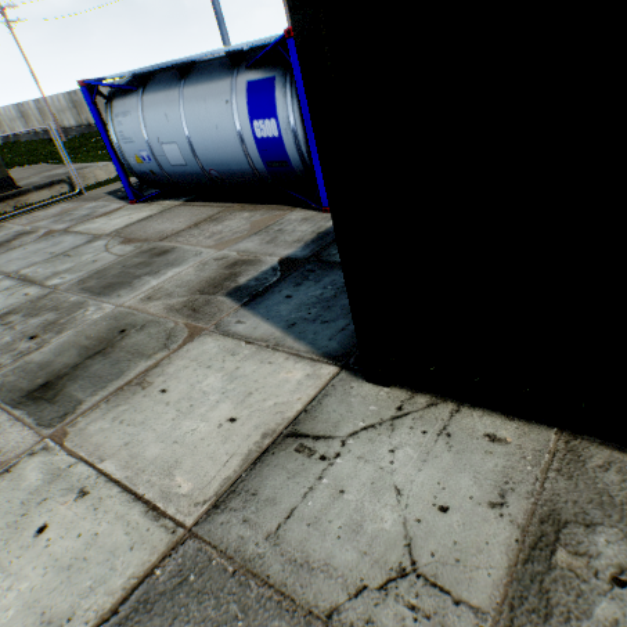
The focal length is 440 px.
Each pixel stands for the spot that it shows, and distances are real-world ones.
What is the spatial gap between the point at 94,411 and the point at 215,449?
5.21ft

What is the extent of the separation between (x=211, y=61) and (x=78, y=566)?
9271 millimetres

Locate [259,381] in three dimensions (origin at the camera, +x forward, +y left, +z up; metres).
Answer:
(4.39, 0.50, -0.66)

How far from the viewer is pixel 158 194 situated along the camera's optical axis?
12.2 meters

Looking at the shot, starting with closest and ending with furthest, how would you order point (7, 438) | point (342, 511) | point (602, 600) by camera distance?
point (602, 600), point (342, 511), point (7, 438)

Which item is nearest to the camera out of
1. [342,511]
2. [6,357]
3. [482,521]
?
[482,521]

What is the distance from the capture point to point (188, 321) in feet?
19.2

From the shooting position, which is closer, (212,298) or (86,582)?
(86,582)

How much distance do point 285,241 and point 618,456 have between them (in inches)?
234

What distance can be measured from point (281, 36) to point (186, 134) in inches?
137

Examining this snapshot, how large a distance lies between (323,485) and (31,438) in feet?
9.82

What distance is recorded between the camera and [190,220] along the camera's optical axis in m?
10.1

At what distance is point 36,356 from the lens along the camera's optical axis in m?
5.93

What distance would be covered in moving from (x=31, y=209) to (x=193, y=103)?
8.57m

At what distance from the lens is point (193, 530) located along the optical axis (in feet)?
10.2

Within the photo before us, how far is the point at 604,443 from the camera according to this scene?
283 centimetres

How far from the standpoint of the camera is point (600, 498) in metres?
2.52

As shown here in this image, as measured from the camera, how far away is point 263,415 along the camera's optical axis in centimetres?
394

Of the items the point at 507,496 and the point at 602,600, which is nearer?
the point at 602,600

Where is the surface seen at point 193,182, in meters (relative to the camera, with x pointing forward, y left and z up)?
(11.09, 2.83, 3.16)

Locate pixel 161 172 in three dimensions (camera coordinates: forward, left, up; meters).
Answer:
(11.43, 3.67, 3.47)

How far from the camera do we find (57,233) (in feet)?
37.8

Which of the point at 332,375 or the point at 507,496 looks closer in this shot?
the point at 507,496
